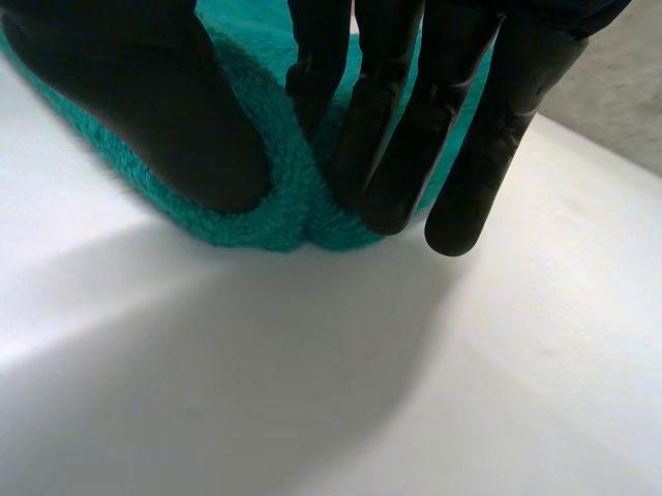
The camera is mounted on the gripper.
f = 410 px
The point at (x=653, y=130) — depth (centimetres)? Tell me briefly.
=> 50.5 cm, roughly.
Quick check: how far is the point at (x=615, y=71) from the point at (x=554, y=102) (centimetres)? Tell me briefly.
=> Estimated: 7.3 cm.
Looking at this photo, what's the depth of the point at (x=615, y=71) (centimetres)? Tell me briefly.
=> Roughly 50.9 cm.
